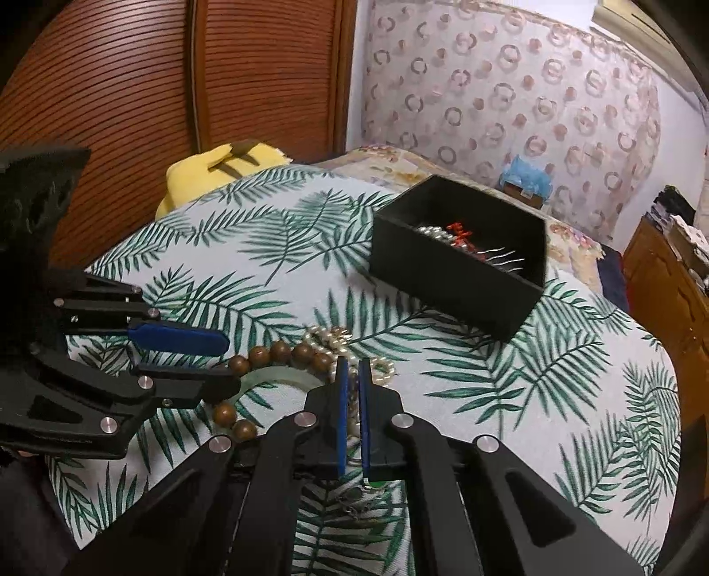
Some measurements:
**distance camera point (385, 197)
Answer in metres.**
Point (385, 197) sits about 0.319 metres away.

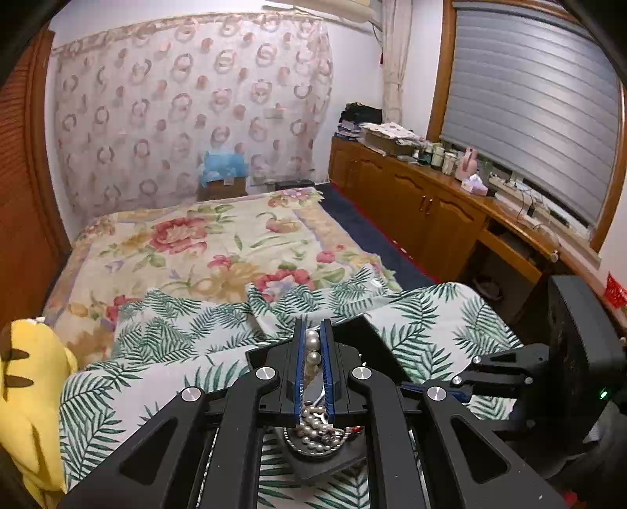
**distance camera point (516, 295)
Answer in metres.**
Point (516, 295) sits about 1.122 metres away.

